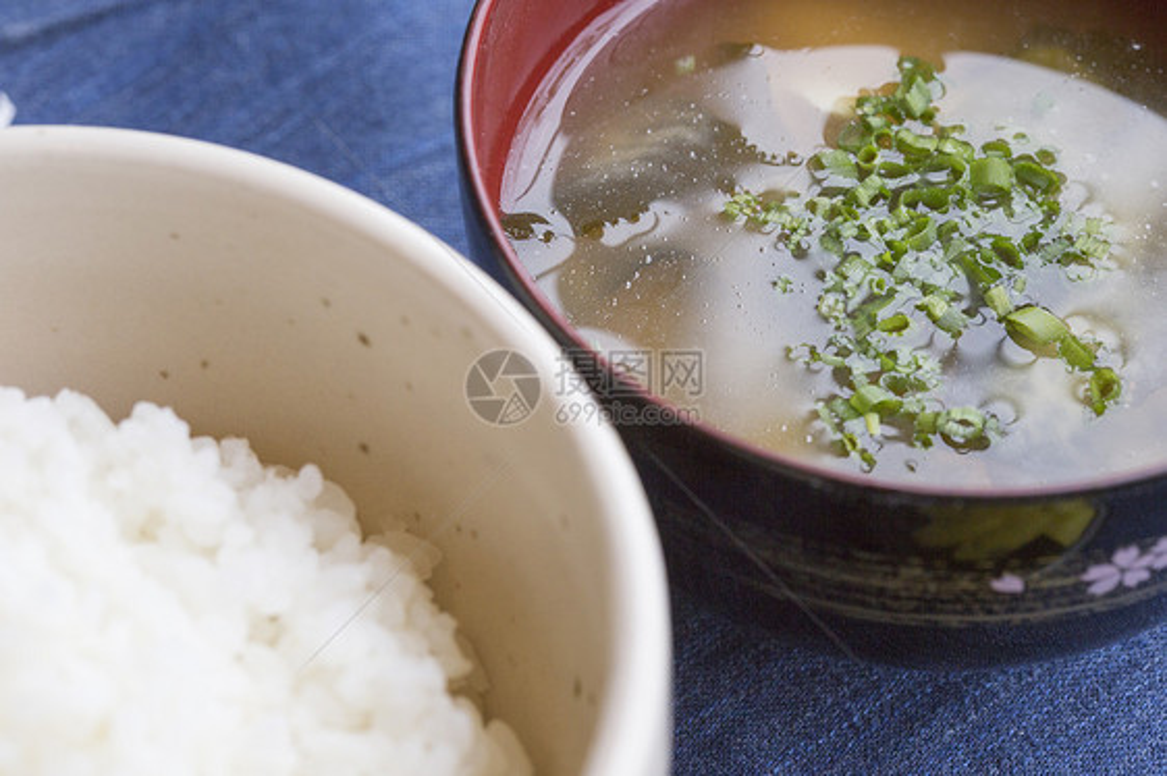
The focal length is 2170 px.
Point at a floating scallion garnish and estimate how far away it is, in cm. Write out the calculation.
Position in the image: (929, 264)
Endpoints: (900, 61), (958, 447)
Span in the image = sqrt((958 - 900)^2 + (447 - 61)^2) = 390 px
Real span: about 4.7 cm
Depth = focal length * real span / span in the image = 2170 * 4.7 / 390 = 26.2 cm
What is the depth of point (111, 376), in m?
0.238
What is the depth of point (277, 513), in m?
0.227
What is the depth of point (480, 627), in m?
0.228
